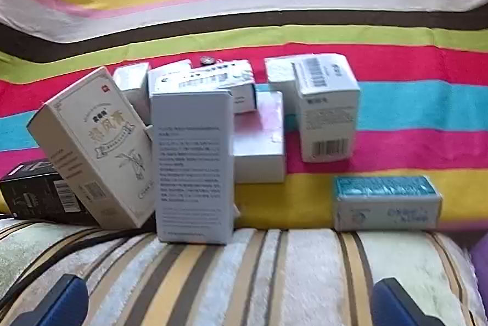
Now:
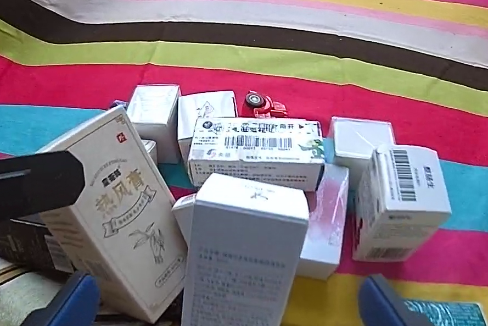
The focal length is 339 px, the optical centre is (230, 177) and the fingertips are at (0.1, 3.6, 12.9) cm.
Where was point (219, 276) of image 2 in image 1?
[175, 147]
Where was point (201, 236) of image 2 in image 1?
[158, 120]
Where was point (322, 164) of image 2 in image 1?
[252, 84]
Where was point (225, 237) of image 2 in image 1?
[175, 116]
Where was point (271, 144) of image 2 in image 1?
[212, 79]
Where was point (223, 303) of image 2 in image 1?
[182, 172]
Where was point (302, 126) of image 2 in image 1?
[234, 64]
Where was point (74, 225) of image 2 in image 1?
[74, 151]
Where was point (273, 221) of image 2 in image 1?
[203, 98]
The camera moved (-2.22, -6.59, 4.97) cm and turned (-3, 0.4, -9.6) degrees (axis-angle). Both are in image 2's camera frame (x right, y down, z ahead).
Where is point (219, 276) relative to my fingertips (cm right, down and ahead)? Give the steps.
In image 1: (175, 147)
Lens distortion: small
Without the rotation = (175, 147) rotated by (3, -0.4, 9.6) degrees = (180, 120)
Shift in y = 120 - 276 = -156 px
Pixels from centre = 120 - 177 = -57 px
Depth = (focal length * move down - pixels from centre * move ahead) / shift = (339 * (-6.59) - (-57) * 4.97) / (-156) = (-2234.01 - (-283.29)) / (-156) = -1950.72 / (-156) = 12.5 cm
Right of the camera = (x - centre x) * depth / focal length = (219 - 230) * 12.5 / 339 = -0.4 cm
Down from the camera = (y - centre y) * depth / focal length = (276 - 177) * 12.5 / 339 = 3.7 cm
Offset = (right, down, depth) - fingertips = (-0.4, 3.7, 12.5) - (0.1, 3.6, 12.9) = (-0.5, 0.1, -0.4) cm
Between the fingers? yes
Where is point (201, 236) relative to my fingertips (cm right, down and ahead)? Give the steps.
In image 1: (158, 120)
Lens distortion: small
Without the rotation = (158, 120) rotated by (3, -0.4, 9.6) degrees = (167, 90)
Shift in y = 90 - 236 = -146 px
Pixels from centre = 90 - 177 = -87 px
Depth = (focal length * move down - pixels from centre * move ahead) / shift = (339 * (-6.59) - (-87) * 4.97) / (-146) = (-2234.01 - (-432.39)) / (-146) = -1801.62 / (-146) = 12.3 cm
Right of the camera = (x - centre x) * depth / focal length = (201 - 230) * 12.3 / 339 = -1.1 cm
Down from the camera = (y - centre y) * depth / focal length = (236 - 177) * 12.3 / 339 = 2.1 cm
Offset = (right, down, depth) - fingertips = (-1.1, 2.1, 12.3) - (0.1, 3.6, 12.9) = (-1.2, -1.5, -0.6) cm
Between the fingers? maybe
